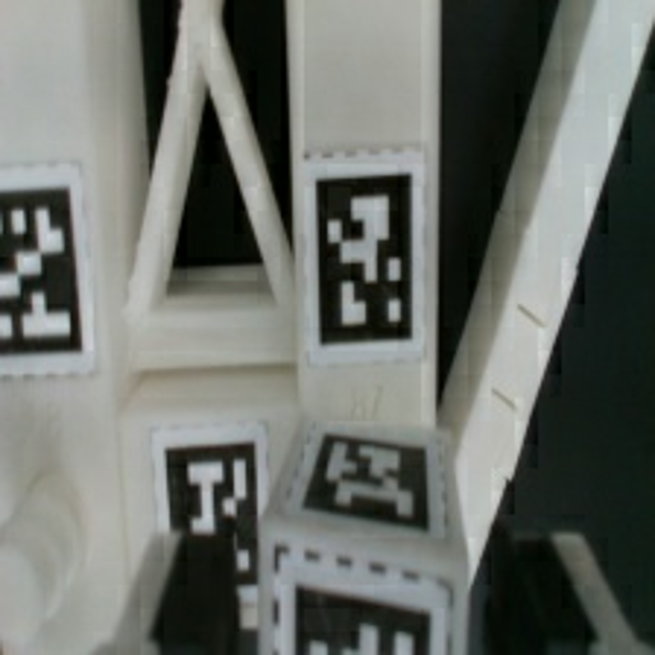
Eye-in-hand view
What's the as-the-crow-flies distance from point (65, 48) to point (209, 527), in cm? 6.4 cm.
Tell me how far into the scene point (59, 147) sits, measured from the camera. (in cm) 9.4 cm.
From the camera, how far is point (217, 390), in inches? 4.2 in.
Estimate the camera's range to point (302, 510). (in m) 0.074 m.
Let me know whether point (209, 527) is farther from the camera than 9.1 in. No.
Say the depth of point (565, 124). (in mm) 165 mm.
